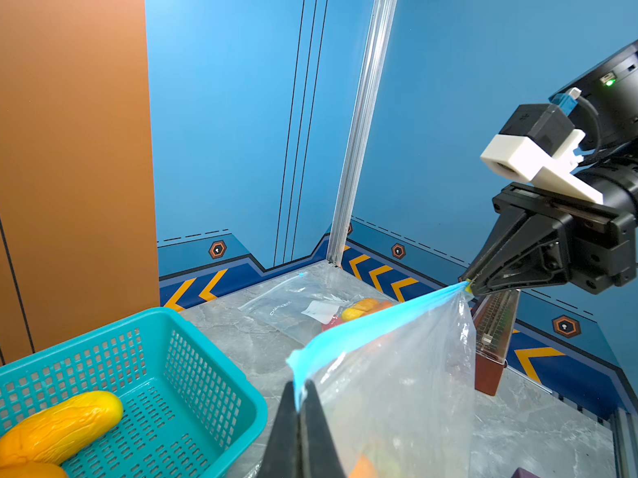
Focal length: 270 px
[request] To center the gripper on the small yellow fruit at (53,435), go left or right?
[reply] To center on the small yellow fruit at (53,435), the arm must translate left.
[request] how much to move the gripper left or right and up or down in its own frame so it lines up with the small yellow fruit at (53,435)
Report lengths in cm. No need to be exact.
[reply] To center the small yellow fruit at (53,435) on the tool axis, the gripper moves 28 centimeters left and 24 centimeters down.
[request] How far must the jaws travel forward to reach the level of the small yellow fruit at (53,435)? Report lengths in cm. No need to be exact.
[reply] The small yellow fruit at (53,435) lies ahead of the gripper tips, along the gripper axis, by 12 centimeters.
